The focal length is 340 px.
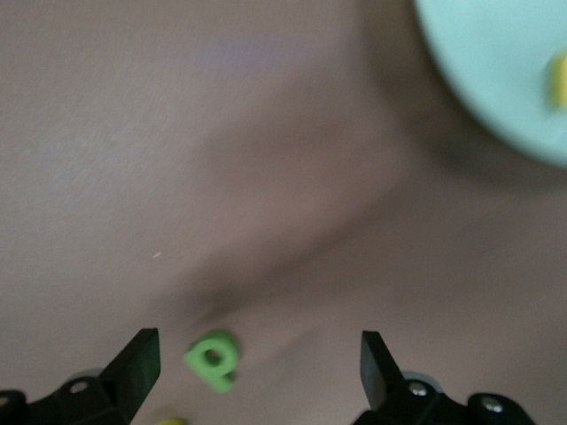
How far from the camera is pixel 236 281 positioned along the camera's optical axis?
183mm

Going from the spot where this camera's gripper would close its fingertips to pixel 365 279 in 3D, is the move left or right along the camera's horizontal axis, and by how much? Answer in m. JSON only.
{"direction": "right", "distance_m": 0.054}

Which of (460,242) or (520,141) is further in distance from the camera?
(460,242)

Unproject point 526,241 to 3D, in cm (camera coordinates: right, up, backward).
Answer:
(13.3, -1.5, -18.7)

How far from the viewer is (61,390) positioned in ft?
0.339

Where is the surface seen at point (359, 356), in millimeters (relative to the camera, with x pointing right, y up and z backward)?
(43, -83, -199)

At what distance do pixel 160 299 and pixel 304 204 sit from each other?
0.092 m

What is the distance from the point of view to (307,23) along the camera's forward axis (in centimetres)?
15.5

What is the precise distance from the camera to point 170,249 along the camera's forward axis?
177mm

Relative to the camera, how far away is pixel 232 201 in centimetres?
17.3

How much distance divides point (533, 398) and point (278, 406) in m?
0.161

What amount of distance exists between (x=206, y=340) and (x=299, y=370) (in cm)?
5.8

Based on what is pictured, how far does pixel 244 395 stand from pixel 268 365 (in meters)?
0.025

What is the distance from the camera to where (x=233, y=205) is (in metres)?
0.173

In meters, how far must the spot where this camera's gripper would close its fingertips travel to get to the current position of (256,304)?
0.026

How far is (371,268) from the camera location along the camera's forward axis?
186mm

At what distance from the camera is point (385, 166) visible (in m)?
0.173

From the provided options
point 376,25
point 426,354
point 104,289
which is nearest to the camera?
point 376,25

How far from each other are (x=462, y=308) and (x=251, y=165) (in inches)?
5.70

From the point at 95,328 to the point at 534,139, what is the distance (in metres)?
0.244

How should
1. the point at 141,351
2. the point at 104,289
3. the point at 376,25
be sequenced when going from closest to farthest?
the point at 141,351
the point at 376,25
the point at 104,289

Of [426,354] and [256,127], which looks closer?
[256,127]

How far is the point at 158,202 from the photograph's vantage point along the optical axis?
17.0 centimetres

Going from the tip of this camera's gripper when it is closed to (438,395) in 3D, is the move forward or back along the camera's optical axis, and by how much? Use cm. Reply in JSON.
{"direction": "back", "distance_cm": 6.2}

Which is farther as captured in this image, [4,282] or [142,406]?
[142,406]

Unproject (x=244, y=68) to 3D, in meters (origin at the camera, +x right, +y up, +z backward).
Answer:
(-0.019, 0.067, -0.158)

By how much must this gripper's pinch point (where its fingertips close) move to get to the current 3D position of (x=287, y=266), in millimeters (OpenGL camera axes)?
(12, 31, -19)
